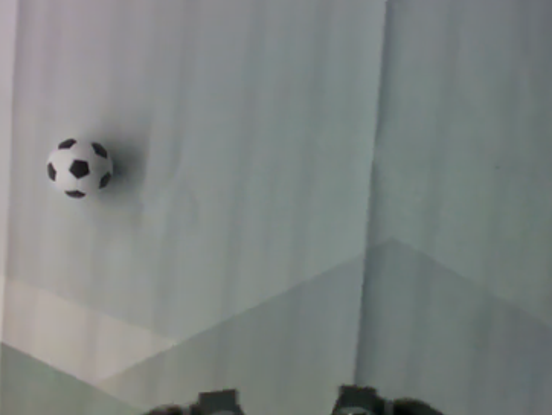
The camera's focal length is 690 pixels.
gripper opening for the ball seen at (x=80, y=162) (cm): 3
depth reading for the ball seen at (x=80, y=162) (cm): 38
